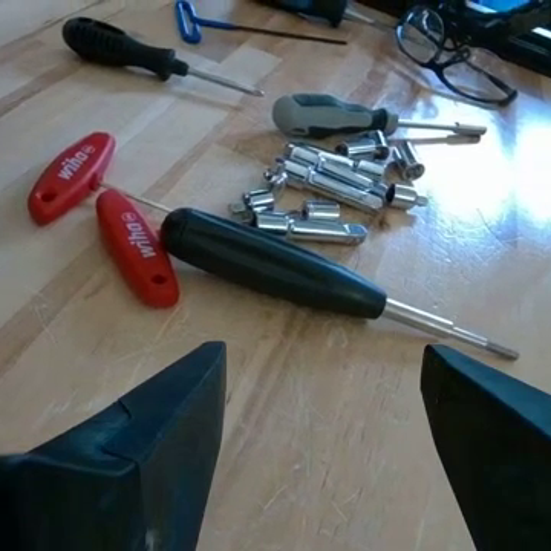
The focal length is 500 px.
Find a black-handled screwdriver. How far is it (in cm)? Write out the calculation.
Position in the image: (98, 40)
Edge pixels: (63, 31), (258, 96)
Apparent size = sqrt((258 - 63)^2 + (96 - 31)^2) = 206 px
Actual size: about 15.2 cm
Distance from the camera = focal length * actual size / apparent size = 500 * 15.2 / 206 = 36.9 cm
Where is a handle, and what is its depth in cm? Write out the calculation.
Position in the image: (224, 247)
Edge pixels: (161, 226), (385, 306)
Apparent size = sqrt((385 - 161)^2 + (306 - 226)^2) = 238 px
Actual size: about 12.0 cm
Distance from the camera = focal length * actual size / apparent size = 500 * 12.0 / 238 = 25.2 cm
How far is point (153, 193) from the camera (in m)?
0.295
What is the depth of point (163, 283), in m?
0.239
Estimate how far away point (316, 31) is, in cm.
51.6
